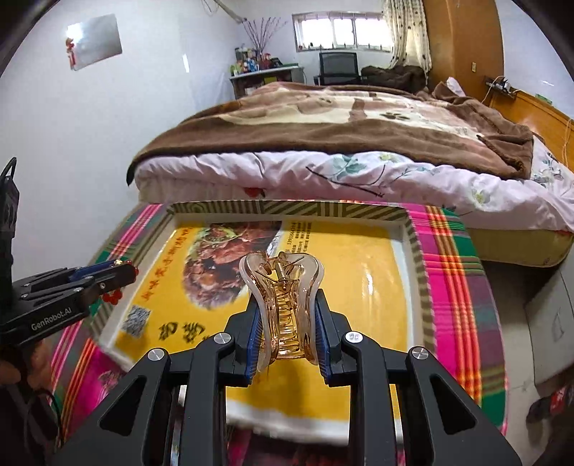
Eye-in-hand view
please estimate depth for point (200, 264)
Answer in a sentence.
Along the camera's viewing axis, point (200, 264) is 251mm out.
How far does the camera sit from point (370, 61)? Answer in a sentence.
Along the camera's viewing axis, point (370, 61) is 1710mm out.
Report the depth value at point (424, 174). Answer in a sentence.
From where the picture was taken, point (424, 174) is about 425mm away.
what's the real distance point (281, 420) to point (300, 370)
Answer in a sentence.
Point (281, 420) and point (300, 370) are 46mm apart.
